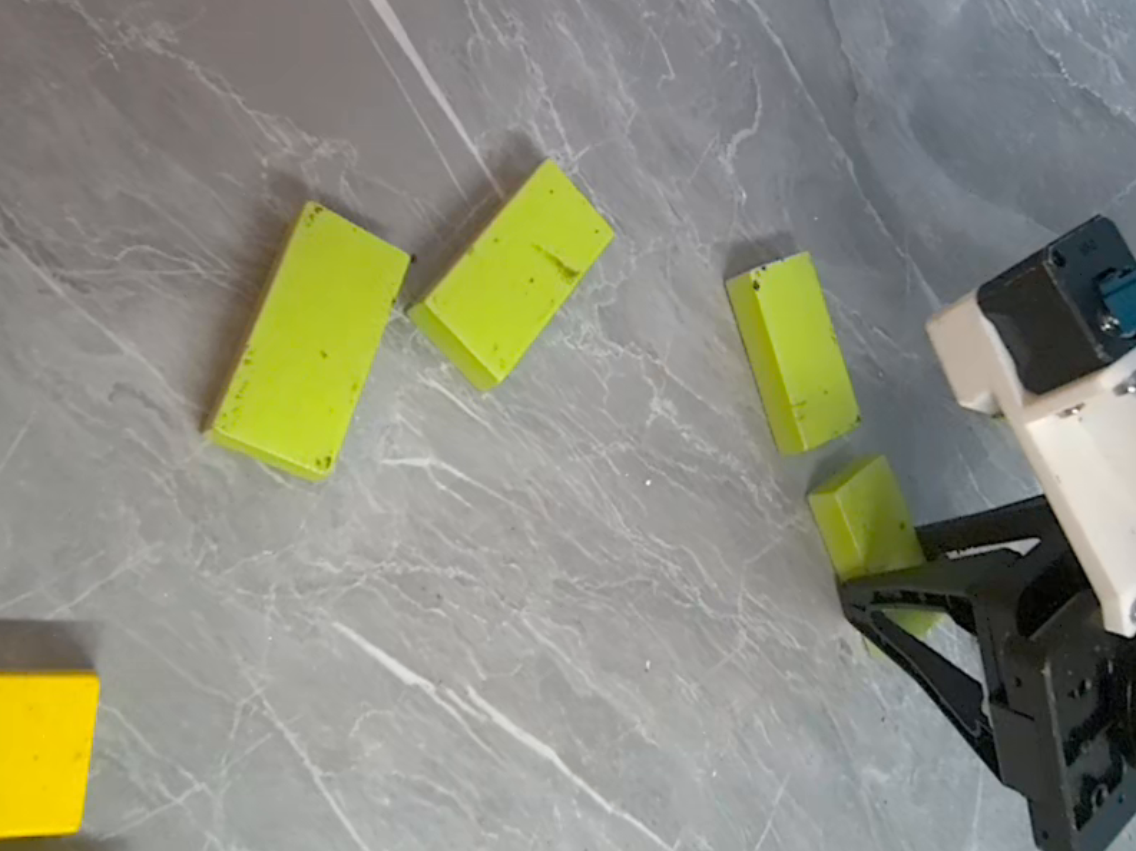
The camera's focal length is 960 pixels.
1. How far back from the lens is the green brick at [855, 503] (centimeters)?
33.1 centimeters
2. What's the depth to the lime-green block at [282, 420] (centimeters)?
23.1 centimeters
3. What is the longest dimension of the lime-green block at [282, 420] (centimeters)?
6.0 centimeters
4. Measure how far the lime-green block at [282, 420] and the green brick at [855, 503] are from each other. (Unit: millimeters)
190 millimeters
